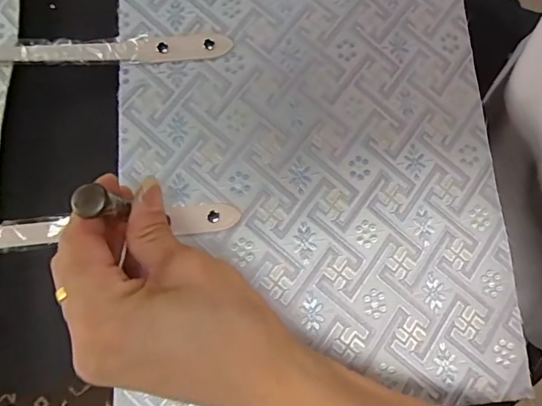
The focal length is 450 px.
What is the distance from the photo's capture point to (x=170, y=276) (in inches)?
9.36

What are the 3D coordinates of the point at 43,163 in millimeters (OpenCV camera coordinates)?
(-160, -30, 352)

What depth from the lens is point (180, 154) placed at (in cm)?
33.5

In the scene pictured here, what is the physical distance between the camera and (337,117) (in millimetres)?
325

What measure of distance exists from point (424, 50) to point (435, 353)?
0.22 metres

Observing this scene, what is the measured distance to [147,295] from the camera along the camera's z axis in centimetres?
22.5

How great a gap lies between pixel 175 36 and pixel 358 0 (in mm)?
144

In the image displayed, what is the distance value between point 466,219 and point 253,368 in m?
0.19

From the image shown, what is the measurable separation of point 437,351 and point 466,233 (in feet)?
0.28

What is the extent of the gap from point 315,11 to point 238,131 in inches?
4.41

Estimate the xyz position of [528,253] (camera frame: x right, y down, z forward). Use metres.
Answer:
(0.222, 0.045, 0.364)

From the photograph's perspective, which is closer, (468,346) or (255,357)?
(255,357)

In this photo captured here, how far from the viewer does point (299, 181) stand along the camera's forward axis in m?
0.32

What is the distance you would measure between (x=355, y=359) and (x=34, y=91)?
11.63 inches

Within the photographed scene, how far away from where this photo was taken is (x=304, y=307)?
30.5 cm

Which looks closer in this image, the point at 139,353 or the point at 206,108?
the point at 139,353

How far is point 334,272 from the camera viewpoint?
307mm

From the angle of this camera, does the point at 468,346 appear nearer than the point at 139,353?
No

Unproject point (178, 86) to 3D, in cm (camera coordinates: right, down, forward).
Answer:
(-6.7, -8.7, 34.3)

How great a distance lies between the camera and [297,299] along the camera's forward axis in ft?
1.00

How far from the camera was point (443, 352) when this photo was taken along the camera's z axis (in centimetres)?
29.9

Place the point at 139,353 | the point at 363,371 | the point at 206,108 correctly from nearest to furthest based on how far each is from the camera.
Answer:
the point at 139,353 → the point at 363,371 → the point at 206,108

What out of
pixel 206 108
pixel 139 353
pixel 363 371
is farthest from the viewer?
pixel 206 108
